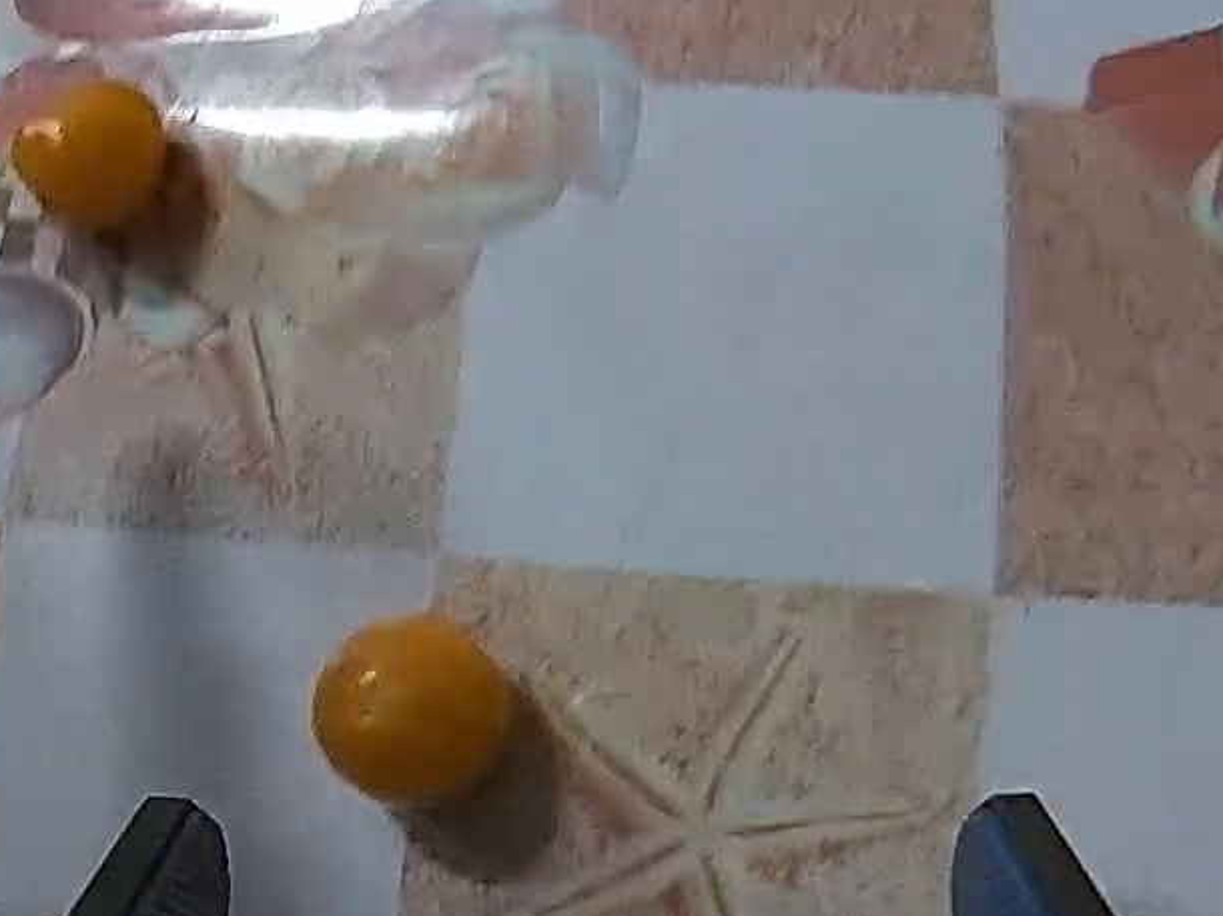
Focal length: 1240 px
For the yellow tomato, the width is 21 millimetres.
